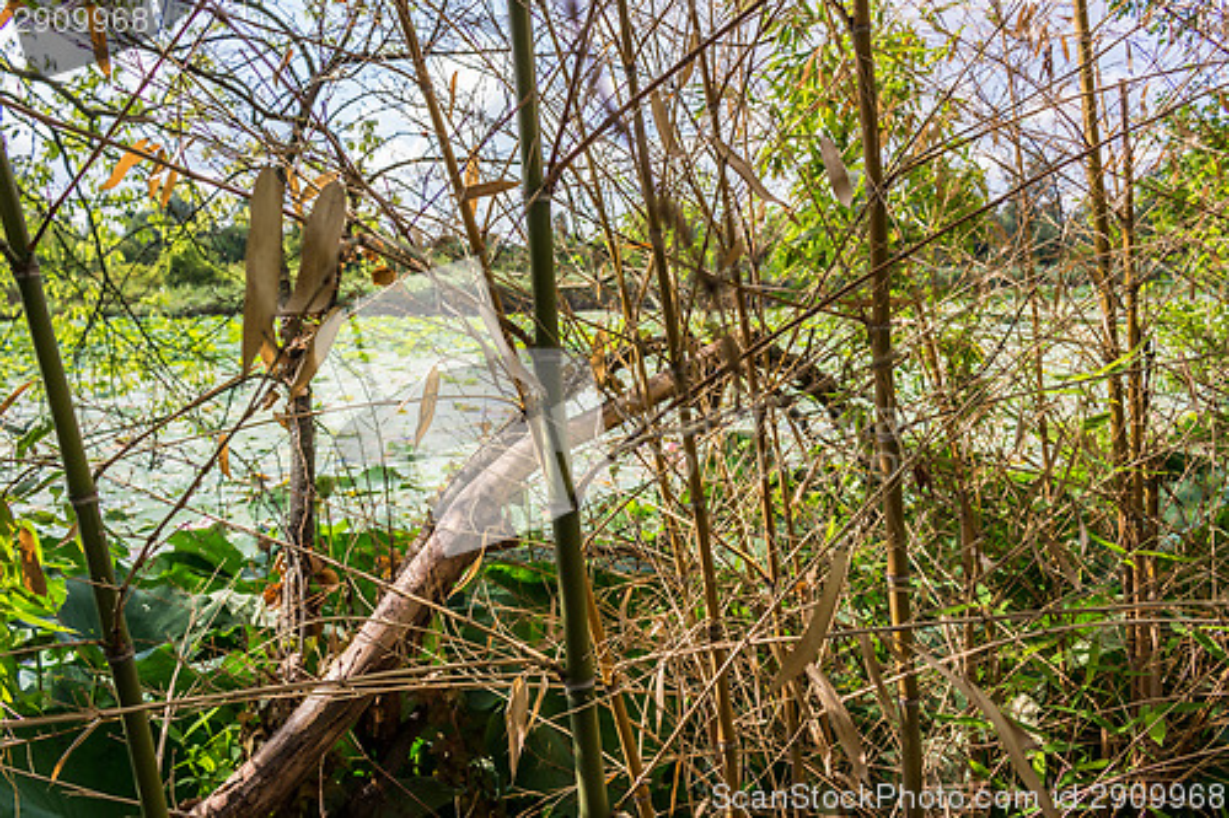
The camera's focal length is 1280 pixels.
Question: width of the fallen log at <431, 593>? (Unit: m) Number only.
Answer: 0.16

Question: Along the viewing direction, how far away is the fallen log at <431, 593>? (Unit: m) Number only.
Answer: 3.98

